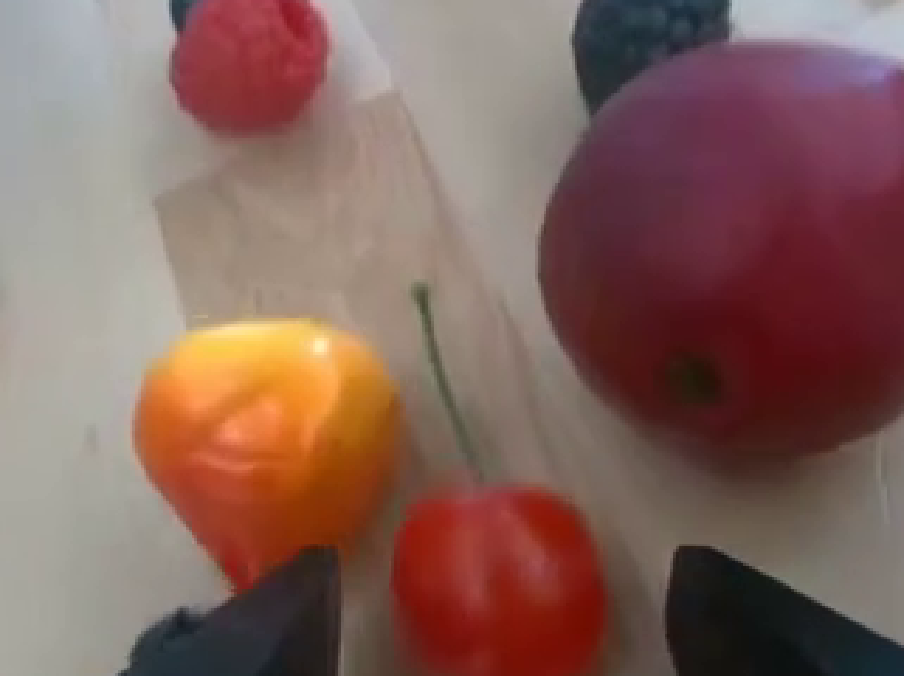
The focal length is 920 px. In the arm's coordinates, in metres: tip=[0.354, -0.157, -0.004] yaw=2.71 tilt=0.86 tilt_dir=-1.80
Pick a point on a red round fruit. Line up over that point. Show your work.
Red round fruit: pixel (767, 246)
Going straight down, the gripper lands at: (524, 587)
Error right in the image ≈ 0.030 m
Error up in the image ≈ 0.021 m
Image right, in the arm's axes = (cos(yaw), sin(yaw)) = (cos(2.71), sin(2.71)) = (-0.908, 0.418)
Image up, in the arm's axes = (-sin(yaw), cos(yaw)) = (-0.418, -0.908)
Move = error right · image right + error up · image up = 0.030 · (-0.908, 0.418) + 0.021 · (-0.418, -0.908) = (-0.036, -0.007) m
Goal = tip + move = (0.354, -0.157) + (-0.036, -0.007) = (0.318, -0.164) m
Length of the move = √((-0.036)² + (-0.007)²) = 0.037 m
Lined up already (within 0.02 m)? 0.037 ≥ 0.02, so no
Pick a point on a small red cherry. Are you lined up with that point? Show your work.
Small red cherry: pixel (494, 598)
Going straight down, the gripper lands at: (524, 587)
Error right in the image ≈ -0.001 m
Error up in the image ≈ -0.004 m
Image right, in the arm's axes = (cos(yaw), sin(yaw)) = (cos(2.71), sin(2.71)) = (-0.908, 0.418)
Image up, in the arm's axes = (-sin(yaw), cos(yaw)) = (-0.418, -0.908)
Move = error right · image right + error up · image up = -0.001 · (-0.908, 0.418) + (-0.004) · (-0.418, -0.908) = (0.003, 0.003) m
Goal = tip + move = (0.354, -0.157) + (0.003, 0.003) = (0.357, -0.154) m
Length of the move = √(0.003² + 0.003²) = 0.004 m
Lined up (within 0.02 m)? 0.004 < 0.02, so yes
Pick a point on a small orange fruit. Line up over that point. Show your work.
Small orange fruit: pixel (263, 440)
Going straight down, the gripper lands at: (524, 587)
Error right in the image ≈ -0.026 m
Error up in the image ≈ 0.012 m
Image right, in the arm's axes = (cos(yaw), sin(yaw)) = (cos(2.71), sin(2.71)) = (-0.908, 0.418)
Image up, in the arm's axes = (-sin(yaw), cos(yaw)) = (-0.418, -0.908)
Move = error right · image right + error up · image up = -0.026 · (-0.908, 0.418) + 0.012 · (-0.418, -0.908) = (0.019, -0.022) m
Goal = tip + move = (0.354, -0.157) + (0.019, -0.022) = (0.373, -0.179) m
Length of the move = √(0.019² + (-0.022)²) = 0.029 m
Lined up already (within 0.02 m)? 0.029 ≥ 0.02, so no
